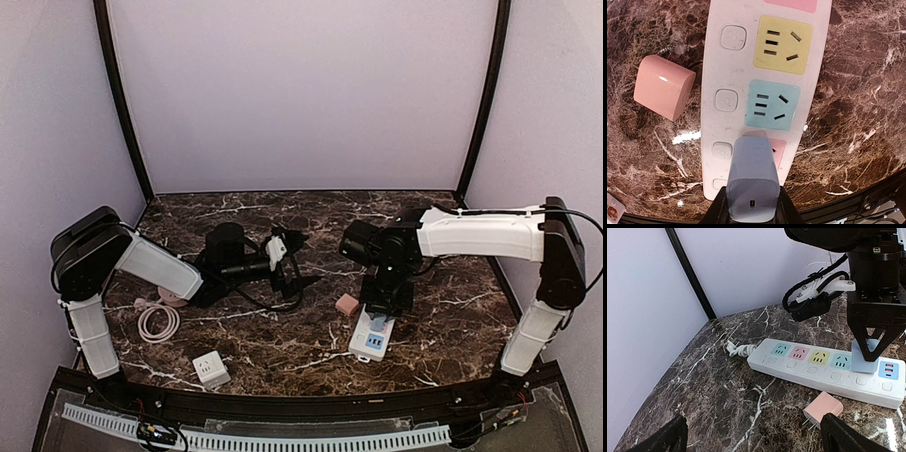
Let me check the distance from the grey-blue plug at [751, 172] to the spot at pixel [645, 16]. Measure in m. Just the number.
0.156
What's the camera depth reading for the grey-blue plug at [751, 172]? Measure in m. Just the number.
0.075
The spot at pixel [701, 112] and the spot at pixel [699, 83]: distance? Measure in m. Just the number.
0.034
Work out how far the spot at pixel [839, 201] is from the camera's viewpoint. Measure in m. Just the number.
0.201
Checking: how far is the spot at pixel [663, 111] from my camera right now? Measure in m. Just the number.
0.113
